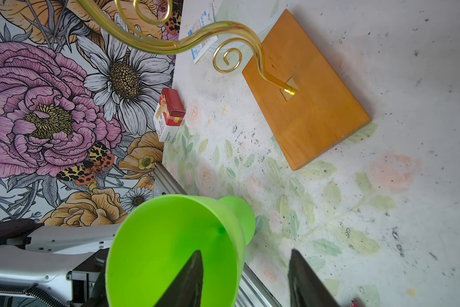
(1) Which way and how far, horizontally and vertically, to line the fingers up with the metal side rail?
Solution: 17 mm right / 323 mm down
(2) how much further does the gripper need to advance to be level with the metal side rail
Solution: ~149 mm
